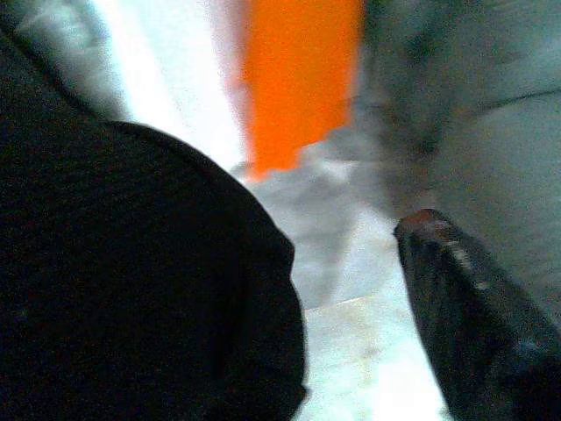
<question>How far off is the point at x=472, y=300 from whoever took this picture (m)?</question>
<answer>Looks like 0.063 m.</answer>
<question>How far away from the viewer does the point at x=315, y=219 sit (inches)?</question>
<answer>The camera is 35.5 in from the point at x=315, y=219.</answer>
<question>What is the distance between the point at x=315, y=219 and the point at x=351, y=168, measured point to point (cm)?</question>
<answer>It comes to 20.2 cm.</answer>
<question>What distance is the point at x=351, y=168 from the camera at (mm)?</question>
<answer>992 mm from the camera.</answer>
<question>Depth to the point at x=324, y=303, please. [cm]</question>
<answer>About 80.0 cm.</answer>
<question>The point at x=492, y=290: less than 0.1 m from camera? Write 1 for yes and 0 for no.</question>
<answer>1</answer>
